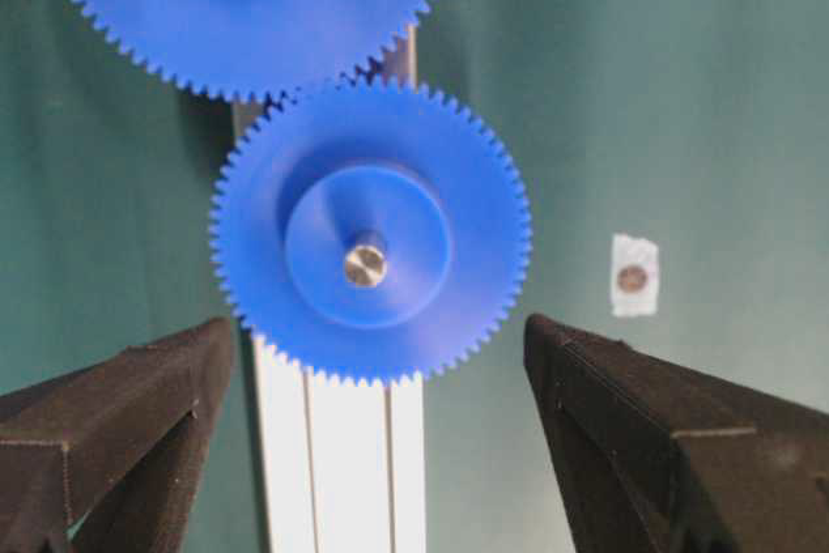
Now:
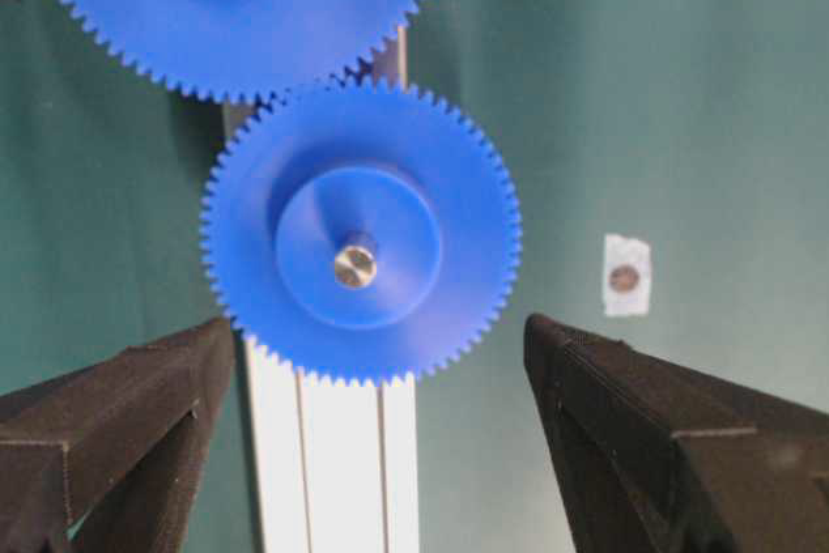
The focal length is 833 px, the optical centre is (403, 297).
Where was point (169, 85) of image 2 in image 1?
[179, 84]
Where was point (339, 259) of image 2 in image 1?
[349, 258]
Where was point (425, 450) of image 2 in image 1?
[432, 449]
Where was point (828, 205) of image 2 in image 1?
out of view
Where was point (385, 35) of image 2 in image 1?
[395, 35]
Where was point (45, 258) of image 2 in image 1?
[53, 256]
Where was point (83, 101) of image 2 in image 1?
[91, 99]
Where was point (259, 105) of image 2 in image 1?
[269, 104]
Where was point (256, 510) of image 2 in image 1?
[263, 509]
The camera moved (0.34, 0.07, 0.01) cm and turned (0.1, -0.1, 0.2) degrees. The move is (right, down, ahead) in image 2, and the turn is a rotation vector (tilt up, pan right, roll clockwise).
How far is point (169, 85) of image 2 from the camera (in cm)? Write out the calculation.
Match in image 1: (179, 84)
Lens distortion: small
Without the rotation = (179, 84) rotated by (-0.1, 0.1, -0.2) degrees = (180, 86)
Shift in x = 180 - 169 = 11 px
Pixels from centre = 180 - 403 = -223 px
Depth = (focal length × move right - pixels from centre × move ahead) / shift = (833 × 0.34 - (-223) × 0.01) / 11 = (283.22 - (-2.23)) / 11 = 285.45 / 11 = 25.9 cm
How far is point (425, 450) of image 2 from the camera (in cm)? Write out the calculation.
Match in image 1: (432, 449)
Lens distortion: small
Without the rotation = (432, 449) rotated by (-0.1, 0.1, -0.2) degrees = (434, 450)
Shift in x = 434 - 425 = 9 px, too small to triangulate
Depth ≈ 35.0 cm
